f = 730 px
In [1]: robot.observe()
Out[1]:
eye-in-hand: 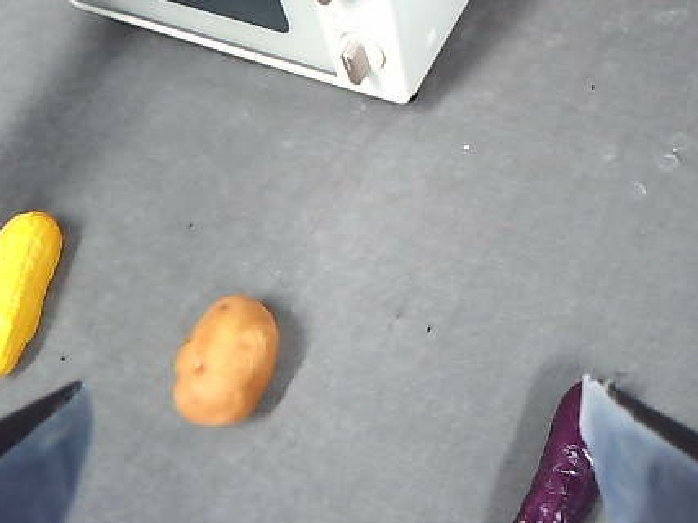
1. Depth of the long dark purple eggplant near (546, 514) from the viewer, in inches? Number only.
16.6
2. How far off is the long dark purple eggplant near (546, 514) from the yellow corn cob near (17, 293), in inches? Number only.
15.9
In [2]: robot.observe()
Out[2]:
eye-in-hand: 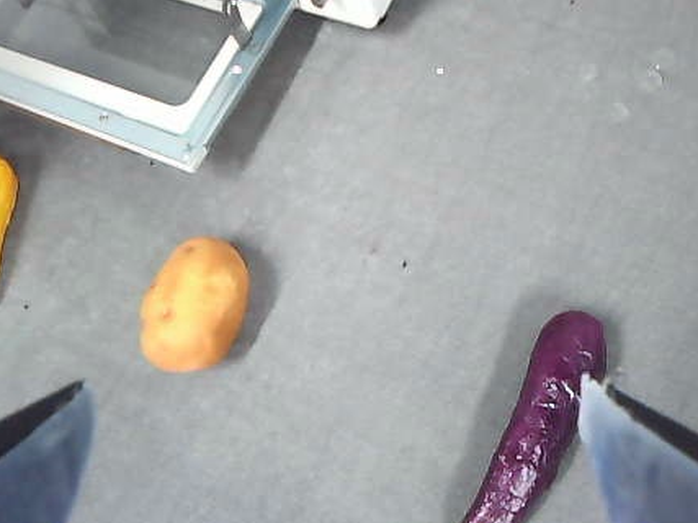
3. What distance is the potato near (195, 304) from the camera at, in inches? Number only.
18.1
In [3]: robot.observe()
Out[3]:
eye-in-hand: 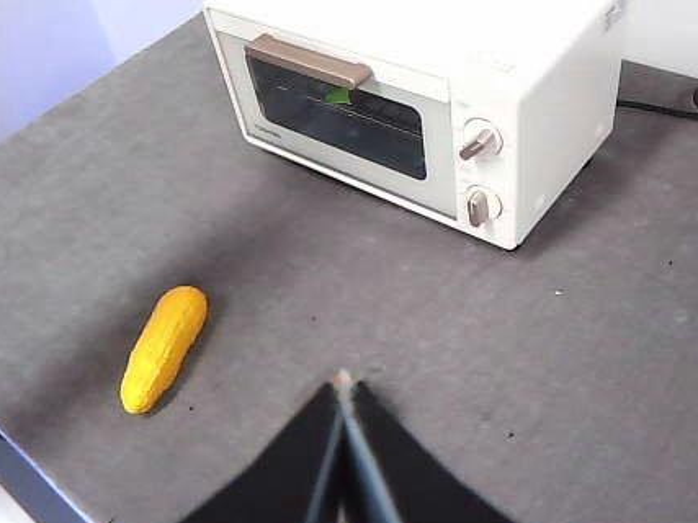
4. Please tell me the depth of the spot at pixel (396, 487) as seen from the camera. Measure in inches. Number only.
3.6
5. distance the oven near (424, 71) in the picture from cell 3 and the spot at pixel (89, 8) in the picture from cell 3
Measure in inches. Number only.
51.1
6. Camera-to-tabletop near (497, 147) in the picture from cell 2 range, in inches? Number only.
20.4
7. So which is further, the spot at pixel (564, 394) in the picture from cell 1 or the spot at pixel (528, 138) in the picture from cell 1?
spot at pixel (528, 138) in the picture from cell 1
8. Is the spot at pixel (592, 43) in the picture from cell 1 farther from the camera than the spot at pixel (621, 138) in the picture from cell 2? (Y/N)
Y.
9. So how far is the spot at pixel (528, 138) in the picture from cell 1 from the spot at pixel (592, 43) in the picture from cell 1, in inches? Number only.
4.1
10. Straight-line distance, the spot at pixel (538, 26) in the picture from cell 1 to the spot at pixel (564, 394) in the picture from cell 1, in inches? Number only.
12.5
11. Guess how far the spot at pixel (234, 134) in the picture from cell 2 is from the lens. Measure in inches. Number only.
22.2
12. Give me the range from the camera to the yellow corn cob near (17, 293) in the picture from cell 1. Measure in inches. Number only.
21.8
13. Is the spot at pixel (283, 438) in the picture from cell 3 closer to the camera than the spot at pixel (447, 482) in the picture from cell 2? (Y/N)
Y.
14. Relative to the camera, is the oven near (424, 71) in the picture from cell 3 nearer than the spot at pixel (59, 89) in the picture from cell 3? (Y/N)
Y.
